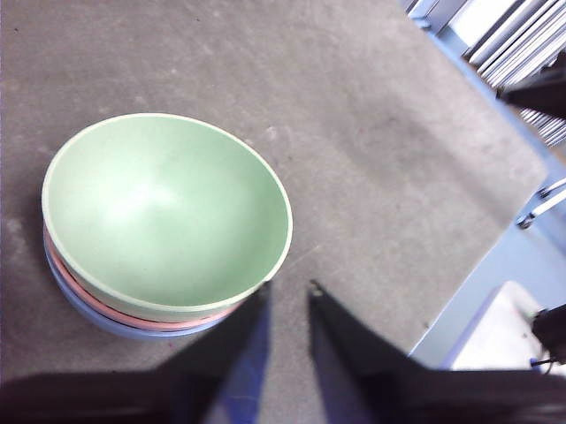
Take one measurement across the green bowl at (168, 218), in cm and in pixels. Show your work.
Physical span ~ 14.9 cm
Edges: (65, 263), (266, 162)
Span in the image = sqrt((266 - 65)**2 + (263 - 162)**2) = 225 px
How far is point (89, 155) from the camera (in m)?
0.269
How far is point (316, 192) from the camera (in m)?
0.483
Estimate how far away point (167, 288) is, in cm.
32.5
